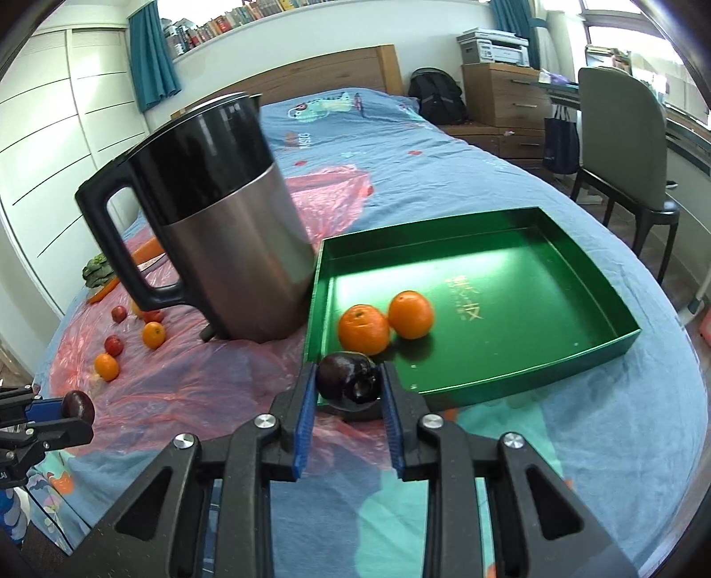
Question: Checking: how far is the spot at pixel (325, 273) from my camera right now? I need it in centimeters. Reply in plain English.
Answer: The z-distance from the camera to the spot at pixel (325, 273) is 31 cm.

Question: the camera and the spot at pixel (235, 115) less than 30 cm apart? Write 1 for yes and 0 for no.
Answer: 1

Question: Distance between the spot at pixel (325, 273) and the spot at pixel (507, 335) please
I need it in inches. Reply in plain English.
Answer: The spot at pixel (325, 273) and the spot at pixel (507, 335) are 8 in apart.

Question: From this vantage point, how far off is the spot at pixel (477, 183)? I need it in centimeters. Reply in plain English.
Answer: The depth of the spot at pixel (477, 183) is 44 cm.

